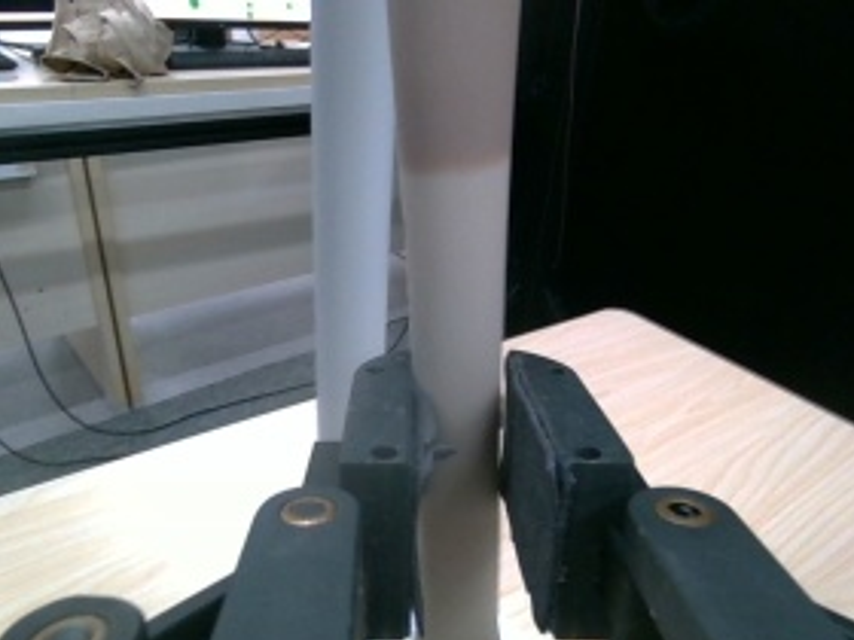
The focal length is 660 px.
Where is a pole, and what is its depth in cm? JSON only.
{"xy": [352, 184], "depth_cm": 14.2}
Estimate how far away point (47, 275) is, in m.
1.283
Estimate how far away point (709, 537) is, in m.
0.066
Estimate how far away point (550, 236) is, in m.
1.632
